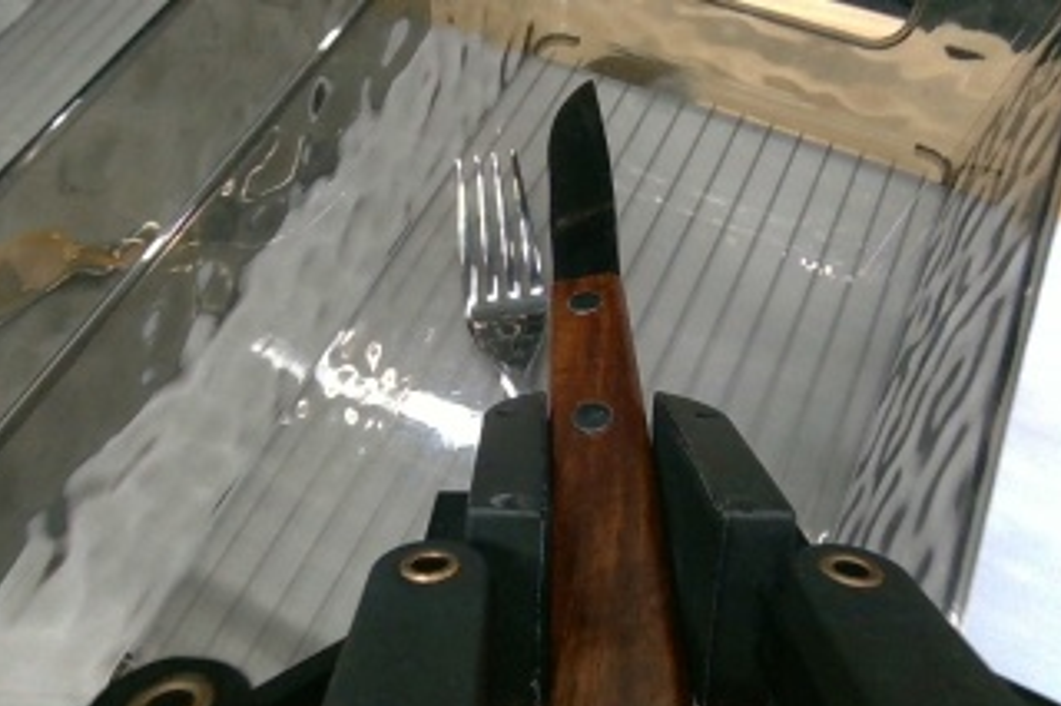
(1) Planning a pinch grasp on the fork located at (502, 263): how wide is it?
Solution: 2.4 cm
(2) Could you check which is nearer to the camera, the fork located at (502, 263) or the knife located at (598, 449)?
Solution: The knife
